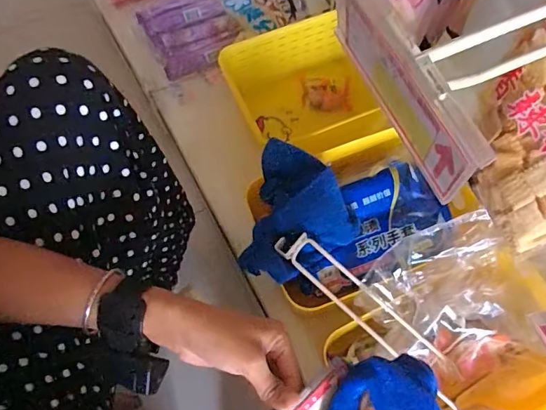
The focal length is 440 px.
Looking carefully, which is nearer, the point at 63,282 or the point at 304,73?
the point at 63,282

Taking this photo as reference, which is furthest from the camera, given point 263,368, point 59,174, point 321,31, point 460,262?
point 321,31

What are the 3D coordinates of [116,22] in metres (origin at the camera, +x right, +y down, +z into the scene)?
(-0.297, -0.344, 0.893)

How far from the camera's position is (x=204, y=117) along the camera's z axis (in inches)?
31.23

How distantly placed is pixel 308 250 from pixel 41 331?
31.2 cm

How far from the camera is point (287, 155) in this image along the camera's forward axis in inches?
24.10

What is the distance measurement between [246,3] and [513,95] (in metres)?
0.60

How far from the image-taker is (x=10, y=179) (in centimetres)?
39.3

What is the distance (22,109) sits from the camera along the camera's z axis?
390 mm

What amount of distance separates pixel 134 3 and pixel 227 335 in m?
0.76

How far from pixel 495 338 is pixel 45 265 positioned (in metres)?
0.52

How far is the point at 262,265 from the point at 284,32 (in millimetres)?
406

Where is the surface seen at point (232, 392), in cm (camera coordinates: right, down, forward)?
(-6.0, 28.1, 64.1)

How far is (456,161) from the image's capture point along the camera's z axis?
164mm

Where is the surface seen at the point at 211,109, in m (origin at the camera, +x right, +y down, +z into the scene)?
(-0.106, -0.163, 0.792)

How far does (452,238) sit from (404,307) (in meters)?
0.11

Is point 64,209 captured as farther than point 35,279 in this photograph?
Yes

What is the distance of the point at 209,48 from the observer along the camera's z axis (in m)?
0.82

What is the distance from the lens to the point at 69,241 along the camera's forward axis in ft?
1.36

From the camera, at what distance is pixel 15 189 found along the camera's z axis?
39.5 cm

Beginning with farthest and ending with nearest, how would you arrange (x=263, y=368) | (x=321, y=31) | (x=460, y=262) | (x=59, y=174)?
(x=321, y=31) > (x=460, y=262) > (x=59, y=174) > (x=263, y=368)

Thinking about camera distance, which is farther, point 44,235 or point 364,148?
point 364,148

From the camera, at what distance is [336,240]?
567mm
